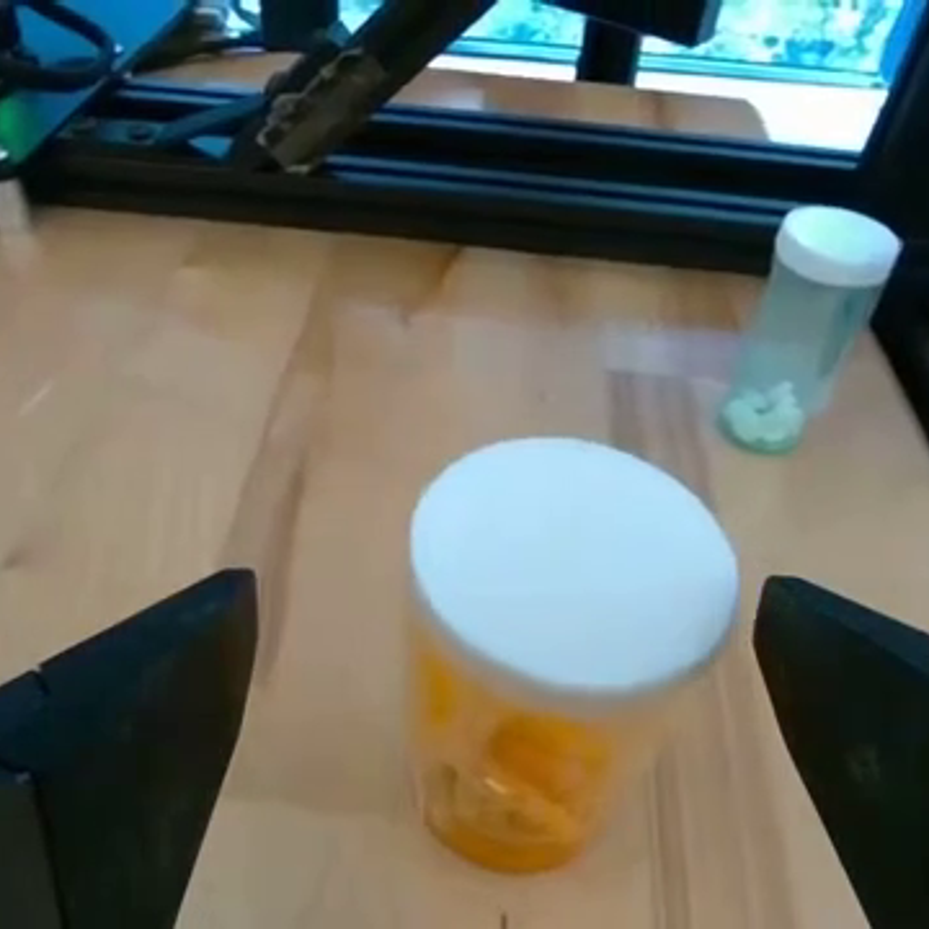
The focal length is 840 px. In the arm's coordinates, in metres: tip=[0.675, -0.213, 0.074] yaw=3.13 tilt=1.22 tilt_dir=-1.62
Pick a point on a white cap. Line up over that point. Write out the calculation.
White cap: pixel (574, 561)
Spot straight below the gripper: (510, 617)
Error right in the image ≈ 0.009 m
Error up in the image ≈ 0.008 m
Image right, in the arm's axes = (cos(yaw), sin(yaw)) = (cos(3.13), sin(3.13)) = (-1.000, 0.012)
Image up, in the arm's axes = (-sin(yaw), cos(yaw)) = (-0.012, -1.000)
Move = error right × image right + error up × image up = 0.009 × (-1.000, 0.012) + 0.008 × (-0.012, -1.000) = (-0.009, -0.008) m
New position = tip + move = (0.675, -0.213) + (-0.009, -0.008) = (0.666, -0.221) m
Distance to move = √((-0.009)² + (-0.008)²) = 0.012 m
Lined up before moving (within 0.02 m)? 0.012 < 0.02, so yes
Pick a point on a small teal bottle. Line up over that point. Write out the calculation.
Small teal bottle: pixel (801, 326)
Spot straight below the gripper: (510, 617)
Error right in the image ≈ 0.082 m
Error up in the image ≈ 0.109 m
Image right, in the arm's axes = (cos(yaw), sin(yaw)) = (cos(3.13), sin(3.13)) = (-1.000, 0.012)
Image up, in the arm's axes = (-sin(yaw), cos(yaw)) = (-0.012, -1.000)
Move = error right × image right + error up × image up = 0.082 × (-1.000, 0.012) + 0.109 × (-0.012, -1.000) = (-0.083, -0.108) m
New position = tip + move = (0.675, -0.213) + (-0.083, -0.108) = (0.592, -0.321) m
Distance to move = √((-0.083)² + (-0.108)²) = 0.136 m
Lined up before moving (within 0.02 m)? 0.136 ≥ 0.02, so no
